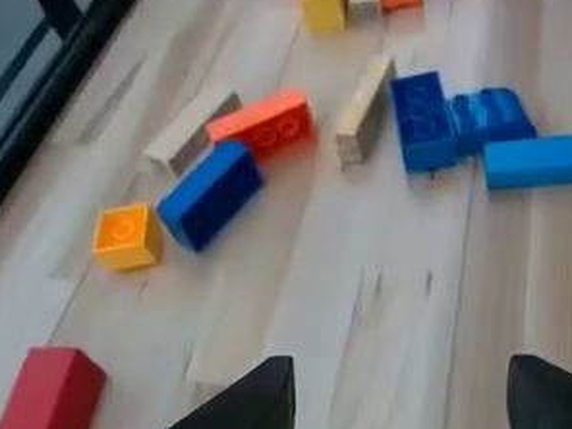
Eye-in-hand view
Which way, left or right in the camera view, would the red block at (x=55, y=397) need to slide to close the horizontal gap with the long tan block at (x=360, y=124)?
right

A scan reads the image's pixels row by row starting from the top. Which does it reach first, the small yellow block at (x=128, y=227) or the long tan block at (x=360, y=124)?
the long tan block

Left or right: which direction should I push the red block at (x=55, y=397) to widen its gap from the photo's centre line?
left

If a grasp were aimed at the exact centre of this view, on which side of the gripper would the small yellow block at (x=128, y=227) be, left or right?
left

If the arm adds an item to the right end of the row formed by the long tan block at (x=360, y=124) and the small yellow block at (x=128, y=227), which one does it go next to, the long tan block at (x=360, y=124) or the small yellow block at (x=128, y=227)?
the long tan block

